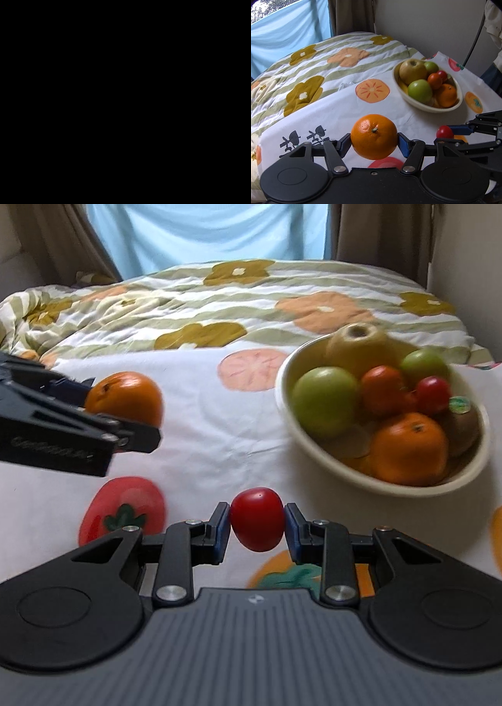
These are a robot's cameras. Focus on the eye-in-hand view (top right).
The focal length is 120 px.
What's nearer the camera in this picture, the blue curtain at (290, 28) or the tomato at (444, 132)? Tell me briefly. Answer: the tomato
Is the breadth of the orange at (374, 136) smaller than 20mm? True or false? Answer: False.
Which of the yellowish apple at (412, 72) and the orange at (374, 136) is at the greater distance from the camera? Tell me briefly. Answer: The yellowish apple is the more distant one.
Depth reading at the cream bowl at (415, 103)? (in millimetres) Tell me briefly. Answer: Roughly 227mm.
